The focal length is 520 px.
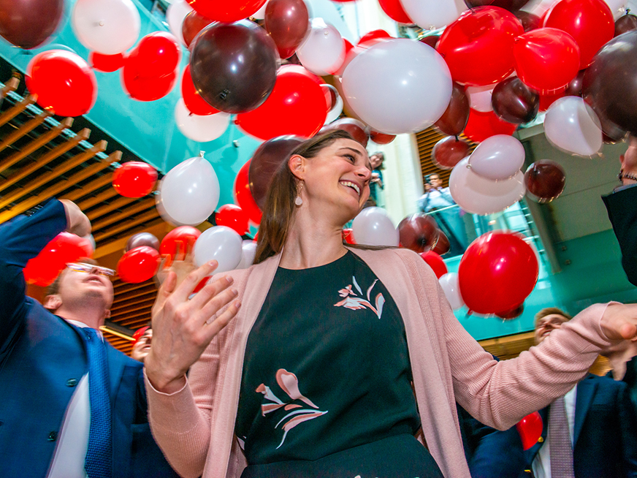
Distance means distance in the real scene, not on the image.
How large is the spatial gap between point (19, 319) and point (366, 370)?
1.21 metres

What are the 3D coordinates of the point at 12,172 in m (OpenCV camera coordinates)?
(-2.59, -0.56, 4.39)

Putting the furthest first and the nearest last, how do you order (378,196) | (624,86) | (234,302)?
(378,196) → (624,86) → (234,302)

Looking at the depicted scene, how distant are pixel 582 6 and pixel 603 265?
13.8 feet

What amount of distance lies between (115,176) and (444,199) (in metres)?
3.53

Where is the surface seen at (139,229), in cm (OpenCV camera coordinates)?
(-184, -10, 532)

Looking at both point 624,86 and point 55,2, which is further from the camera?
point 55,2

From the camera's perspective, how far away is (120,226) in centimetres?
517

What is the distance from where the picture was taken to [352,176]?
138 centimetres

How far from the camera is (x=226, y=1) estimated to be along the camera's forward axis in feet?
5.88

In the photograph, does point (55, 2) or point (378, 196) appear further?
point (378, 196)

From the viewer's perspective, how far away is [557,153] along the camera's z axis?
5.16 m

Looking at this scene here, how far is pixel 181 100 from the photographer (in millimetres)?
2992

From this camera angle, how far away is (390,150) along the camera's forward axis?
780 cm

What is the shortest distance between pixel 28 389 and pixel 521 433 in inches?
79.8

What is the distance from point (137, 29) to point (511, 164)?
207cm

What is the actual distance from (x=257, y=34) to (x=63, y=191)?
3423 millimetres

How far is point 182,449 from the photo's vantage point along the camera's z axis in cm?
99

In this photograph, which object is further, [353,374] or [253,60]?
[253,60]

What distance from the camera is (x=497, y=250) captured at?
2299mm

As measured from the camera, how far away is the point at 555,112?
2.19 metres

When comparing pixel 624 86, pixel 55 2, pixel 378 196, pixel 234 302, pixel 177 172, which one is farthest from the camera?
pixel 378 196

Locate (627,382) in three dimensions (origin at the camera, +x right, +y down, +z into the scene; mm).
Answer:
(1126, 522, 1898)
